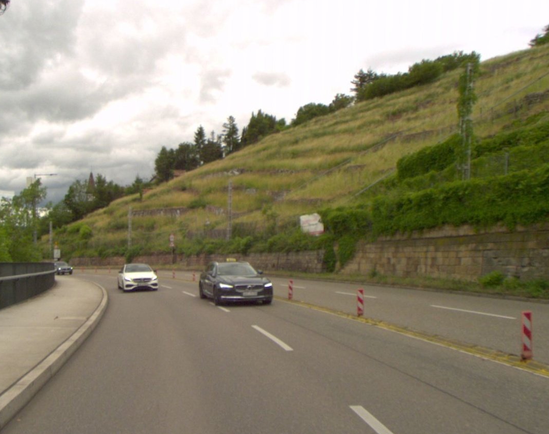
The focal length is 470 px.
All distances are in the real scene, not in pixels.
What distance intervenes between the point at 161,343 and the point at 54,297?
10417mm

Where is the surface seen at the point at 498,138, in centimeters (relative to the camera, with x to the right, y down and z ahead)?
(1013, -354, 2503)

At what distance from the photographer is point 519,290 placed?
16255 millimetres

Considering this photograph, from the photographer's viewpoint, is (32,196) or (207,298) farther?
(32,196)

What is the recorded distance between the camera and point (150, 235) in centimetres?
6328

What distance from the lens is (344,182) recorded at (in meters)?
49.6

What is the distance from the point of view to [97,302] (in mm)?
15815

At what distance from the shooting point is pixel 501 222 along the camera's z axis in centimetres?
1816

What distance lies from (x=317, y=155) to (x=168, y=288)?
48004 millimetres

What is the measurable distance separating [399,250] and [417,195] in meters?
2.69

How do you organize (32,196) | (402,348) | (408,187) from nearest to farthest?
(402,348), (408,187), (32,196)

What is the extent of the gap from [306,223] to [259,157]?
4754cm

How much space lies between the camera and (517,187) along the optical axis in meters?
17.7

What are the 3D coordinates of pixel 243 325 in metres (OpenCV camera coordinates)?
(-0.88, 2.80, 11.91)

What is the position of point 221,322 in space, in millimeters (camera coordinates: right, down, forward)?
(-1512, 2858, 12429)

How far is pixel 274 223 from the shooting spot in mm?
38150

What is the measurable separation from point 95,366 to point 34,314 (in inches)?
239

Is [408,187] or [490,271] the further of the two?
[408,187]

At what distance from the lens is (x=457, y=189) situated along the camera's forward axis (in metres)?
19.8

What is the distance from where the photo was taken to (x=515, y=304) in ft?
51.5

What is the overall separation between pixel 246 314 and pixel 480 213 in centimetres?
991

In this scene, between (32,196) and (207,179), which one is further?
(207,179)

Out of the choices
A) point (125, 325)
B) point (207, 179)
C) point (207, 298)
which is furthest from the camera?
point (207, 179)
